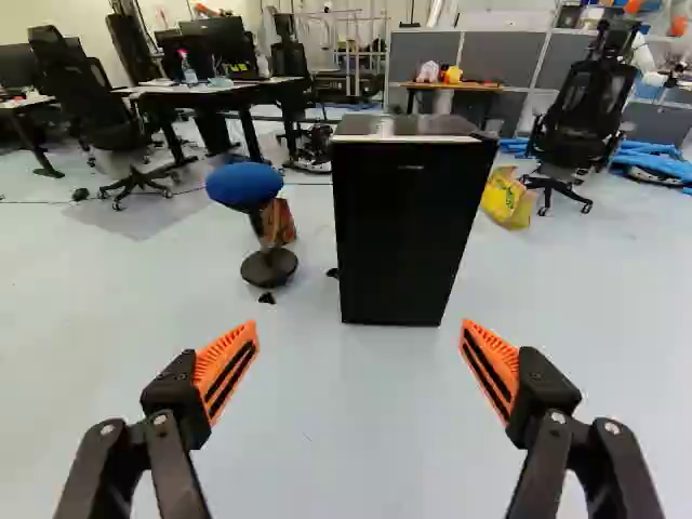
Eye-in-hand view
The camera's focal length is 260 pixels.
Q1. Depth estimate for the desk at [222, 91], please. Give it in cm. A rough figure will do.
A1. 159cm

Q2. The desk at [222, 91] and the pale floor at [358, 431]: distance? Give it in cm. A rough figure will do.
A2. 199cm

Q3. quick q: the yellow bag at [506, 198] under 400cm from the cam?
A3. yes

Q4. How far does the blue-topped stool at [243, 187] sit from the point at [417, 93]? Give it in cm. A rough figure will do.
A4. 302cm

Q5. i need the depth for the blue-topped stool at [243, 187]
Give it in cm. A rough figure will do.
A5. 101cm

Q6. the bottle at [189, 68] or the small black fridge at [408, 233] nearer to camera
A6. the small black fridge

